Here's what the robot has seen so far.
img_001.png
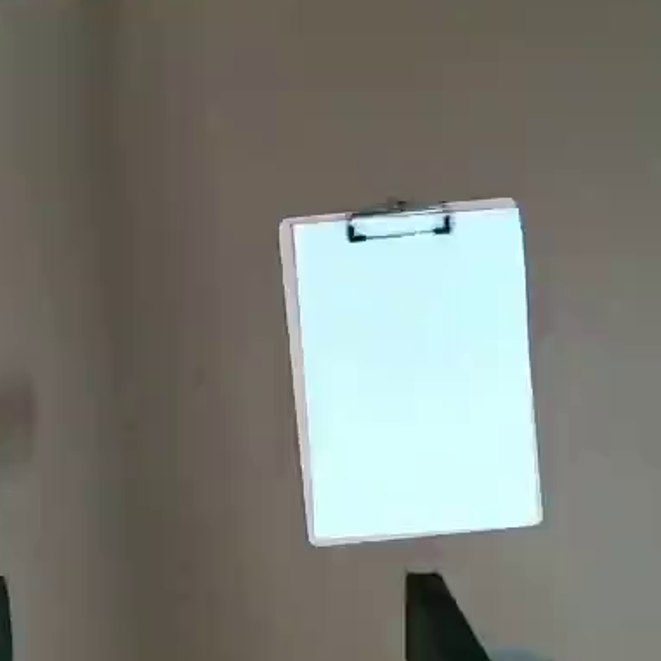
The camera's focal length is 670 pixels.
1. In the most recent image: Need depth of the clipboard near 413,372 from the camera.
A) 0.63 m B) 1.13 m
A) 0.63 m
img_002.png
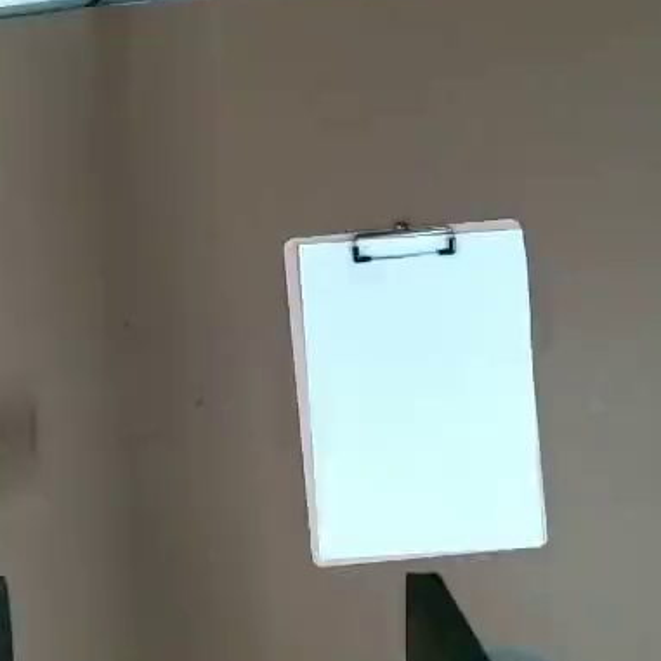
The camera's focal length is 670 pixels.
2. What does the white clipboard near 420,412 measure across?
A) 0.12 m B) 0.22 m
B) 0.22 m
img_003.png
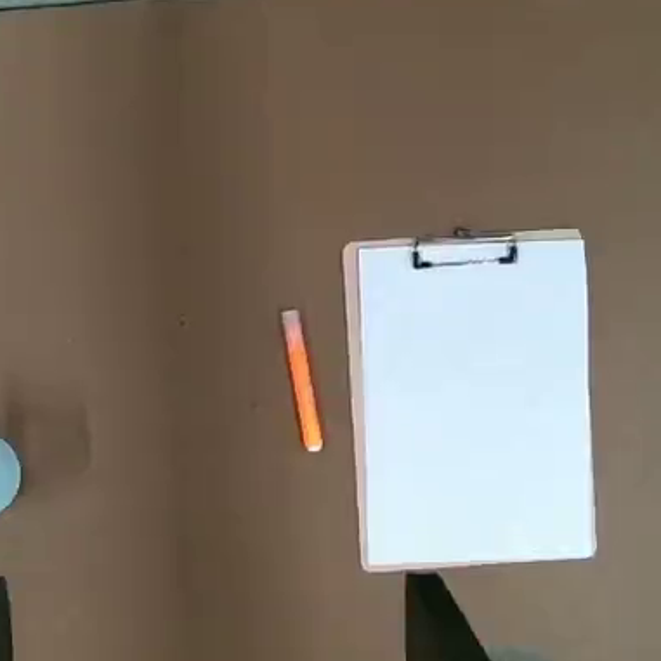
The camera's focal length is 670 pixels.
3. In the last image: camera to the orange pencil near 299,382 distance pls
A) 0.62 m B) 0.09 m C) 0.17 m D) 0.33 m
A) 0.62 m
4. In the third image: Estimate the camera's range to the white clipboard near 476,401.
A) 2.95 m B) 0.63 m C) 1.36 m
B) 0.63 m
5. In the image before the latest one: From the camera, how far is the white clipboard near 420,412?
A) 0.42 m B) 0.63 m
B) 0.63 m
